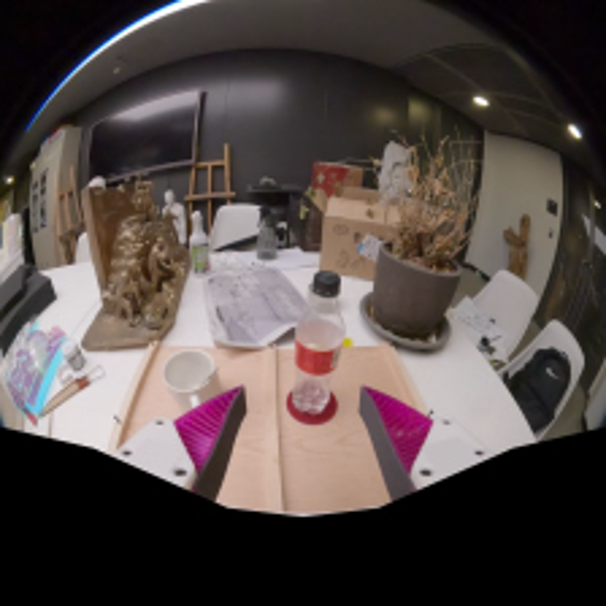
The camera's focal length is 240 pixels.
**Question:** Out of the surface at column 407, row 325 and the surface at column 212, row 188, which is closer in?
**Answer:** the surface at column 407, row 325

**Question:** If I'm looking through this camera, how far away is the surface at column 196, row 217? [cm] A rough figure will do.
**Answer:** about 68 centimeters

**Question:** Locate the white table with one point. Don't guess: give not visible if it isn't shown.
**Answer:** column 482, row 401

